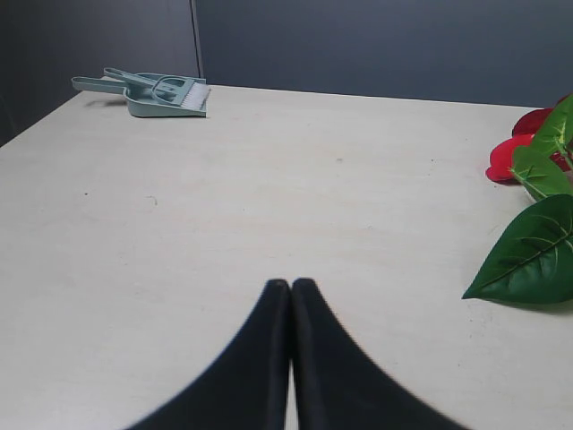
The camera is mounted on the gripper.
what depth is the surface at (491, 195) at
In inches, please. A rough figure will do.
18 in.

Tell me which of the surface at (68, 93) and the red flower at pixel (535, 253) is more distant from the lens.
The surface at (68, 93), I'd say.

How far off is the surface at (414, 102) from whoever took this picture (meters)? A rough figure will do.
I'd estimate 0.63 m.

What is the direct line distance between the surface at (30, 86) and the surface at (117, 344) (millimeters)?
About 731 mm.

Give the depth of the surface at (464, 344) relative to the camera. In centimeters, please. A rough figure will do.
Roughly 30 cm from the viewpoint.

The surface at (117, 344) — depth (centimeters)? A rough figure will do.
It's 30 cm away.

